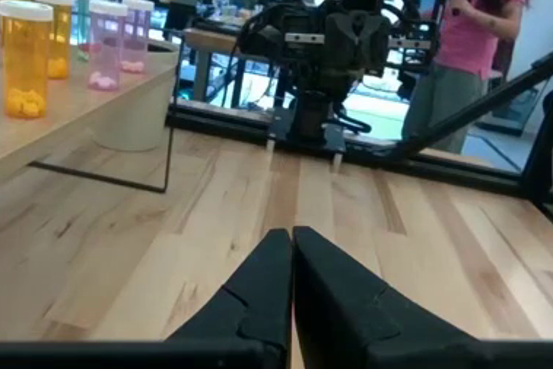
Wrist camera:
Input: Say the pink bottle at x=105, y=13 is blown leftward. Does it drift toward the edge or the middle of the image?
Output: the edge
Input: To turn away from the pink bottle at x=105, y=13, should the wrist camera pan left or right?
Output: right
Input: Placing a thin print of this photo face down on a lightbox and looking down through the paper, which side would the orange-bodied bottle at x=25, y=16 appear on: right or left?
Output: right
